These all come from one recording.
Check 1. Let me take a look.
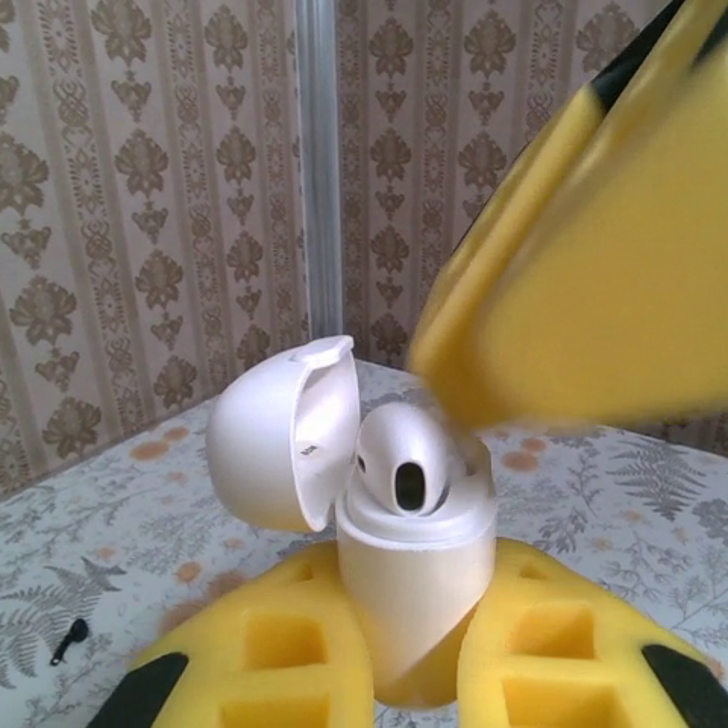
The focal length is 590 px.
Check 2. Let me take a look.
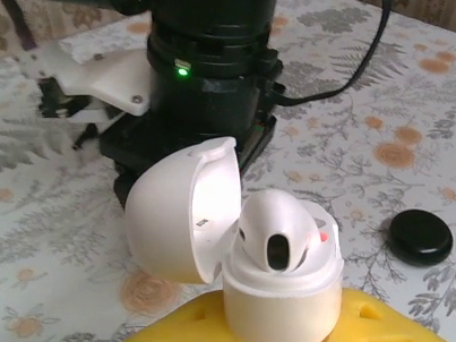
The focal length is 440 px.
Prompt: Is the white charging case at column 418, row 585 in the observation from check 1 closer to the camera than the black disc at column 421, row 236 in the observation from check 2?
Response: Yes

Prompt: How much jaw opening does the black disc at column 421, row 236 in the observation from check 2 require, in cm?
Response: 4.9 centimetres

